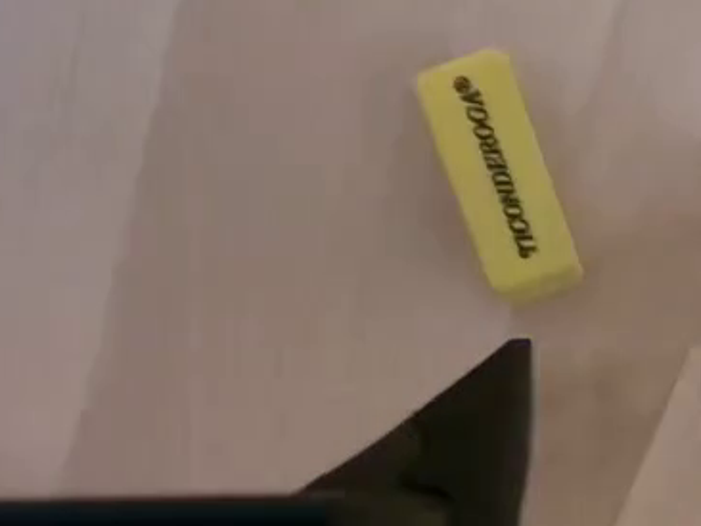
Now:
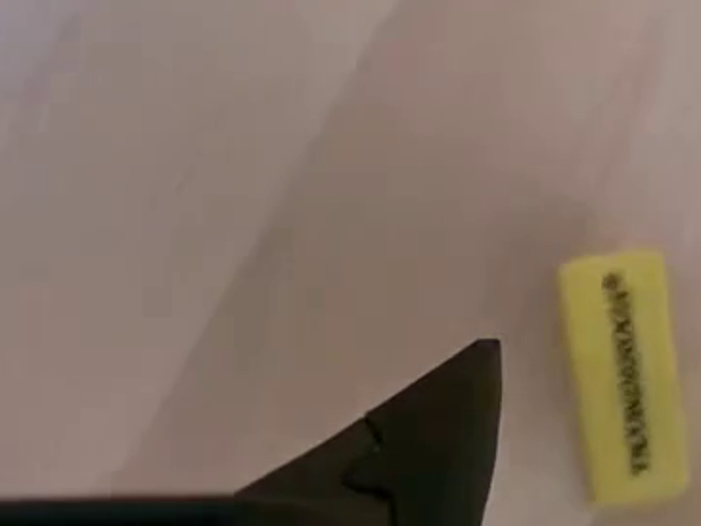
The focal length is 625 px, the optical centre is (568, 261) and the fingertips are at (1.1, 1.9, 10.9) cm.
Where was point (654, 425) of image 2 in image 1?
[531, 210]
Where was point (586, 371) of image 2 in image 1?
[456, 172]
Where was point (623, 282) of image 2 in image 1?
[473, 84]
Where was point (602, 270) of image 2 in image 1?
[453, 77]
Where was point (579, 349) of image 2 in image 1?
[445, 153]
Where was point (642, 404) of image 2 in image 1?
[516, 192]
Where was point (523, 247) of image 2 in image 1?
[384, 71]
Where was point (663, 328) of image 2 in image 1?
[520, 119]
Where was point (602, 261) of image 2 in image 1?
[452, 68]
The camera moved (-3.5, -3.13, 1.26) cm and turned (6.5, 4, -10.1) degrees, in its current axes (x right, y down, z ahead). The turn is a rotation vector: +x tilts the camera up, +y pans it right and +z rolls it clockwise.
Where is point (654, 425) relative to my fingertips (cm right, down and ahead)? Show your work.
Same point in image 1: (531, 210)
Lens distortion: small
With the camera's turn undone = (531, 210) rotated by (-6.5, -4, 10.1) degrees = (491, 271)
Shift in x = 491 − 654 = -163 px
Pixels from centre = 491 − 568 = -77 px
Depth = (focal length × move right − pixels from centre × move ahead) ÷ shift = (625 × (-3.5) − (-77) × 1.26) ÷ (-163) = (-2187.5 − (-97.02)) ÷ (-163) = -2090.48 ÷ (-163) = 12.8 cm
Right of the camera = (x − centre x) × depth ÷ focal length = (654 − 568) × 12.8 ÷ 625 = 1.8 cm
Down from the camera = (y − centre y) × depth ÷ focal length = (425 − 261) × 12.8 ÷ 625 = 3.4 cm
Offset = (right, down, depth) − fingertips = (1.8, 3.4, 12.8) − (1.1, 1.9, 10.9) = (0.7, 1.5, 1.9) cm
Would the fingertips close on that exact spot? no
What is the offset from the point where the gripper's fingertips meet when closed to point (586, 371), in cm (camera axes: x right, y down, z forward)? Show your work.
Same point in image 1: (456, 172)
Lens distortion: small
With the camera's turn undone = (456, 172) rotated by (-6.5, -4, 10.1) degrees = (423, 220)
Shift in x = 423 − 586 = -163 px
Pixels from centre = 423 − 568 = -145 px
Depth = (focal length × move right − pixels from centre × move ahead) ÷ shift = (625 × (-3.5) − (-145) × 1.26) ÷ (-163) = (-2187.5 − (-182.7)) ÷ (-163) = -2004.8 ÷ (-163) = 12.3 cm
Right of the camera = (x − centre x) × depth ÷ focal length = (586 − 568) × 12.3 ÷ 625 = 0.4 cm
Down from the camera = (y − centre y) × depth ÷ focal length = (371 − 261) × 12.3 ÷ 625 = 2.2 cm
Offset = (right, down, depth) − fingertips = (0.4, 2.2, 12.3) − (1.1, 1.9, 10.9) = (-0.7, 0.3, 1.4) cm
Would the fingertips close on that exact spot? maybe
